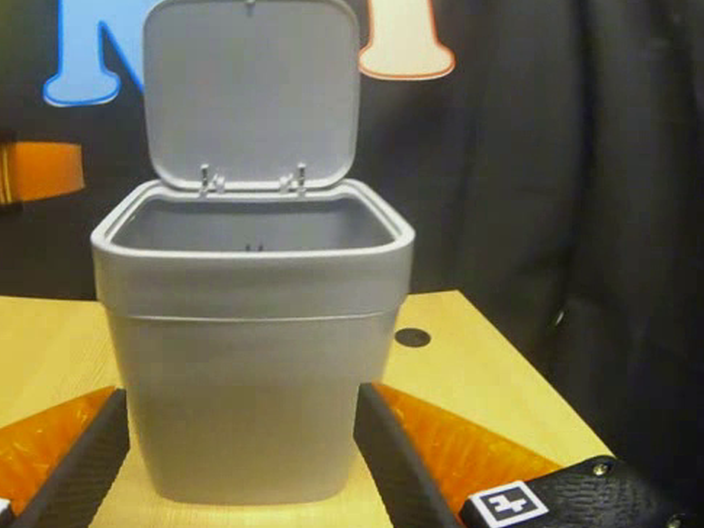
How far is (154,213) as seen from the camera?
372 mm

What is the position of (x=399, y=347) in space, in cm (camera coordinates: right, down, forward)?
(6.8, 12.9, 62.0)

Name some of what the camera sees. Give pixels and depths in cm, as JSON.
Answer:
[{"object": "grey desktop bin", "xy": [251, 363], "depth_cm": 26.7}]

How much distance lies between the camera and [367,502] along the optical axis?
369mm

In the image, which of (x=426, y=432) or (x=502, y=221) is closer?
(x=426, y=432)

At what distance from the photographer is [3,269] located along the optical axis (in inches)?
23.43

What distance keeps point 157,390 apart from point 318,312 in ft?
0.40

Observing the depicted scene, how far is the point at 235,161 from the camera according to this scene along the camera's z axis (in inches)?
15.52

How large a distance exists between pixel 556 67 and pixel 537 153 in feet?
0.57

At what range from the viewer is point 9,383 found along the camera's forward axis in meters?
0.42

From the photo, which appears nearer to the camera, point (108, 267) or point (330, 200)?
point (108, 267)

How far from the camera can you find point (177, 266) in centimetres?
23.0

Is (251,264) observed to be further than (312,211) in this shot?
No

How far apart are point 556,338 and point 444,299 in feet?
1.00

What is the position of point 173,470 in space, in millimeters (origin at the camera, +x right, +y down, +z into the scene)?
(-128, 193, 314)

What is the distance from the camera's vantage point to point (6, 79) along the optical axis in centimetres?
47.2

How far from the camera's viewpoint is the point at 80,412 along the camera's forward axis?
119 mm

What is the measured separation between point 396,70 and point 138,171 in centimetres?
42.0
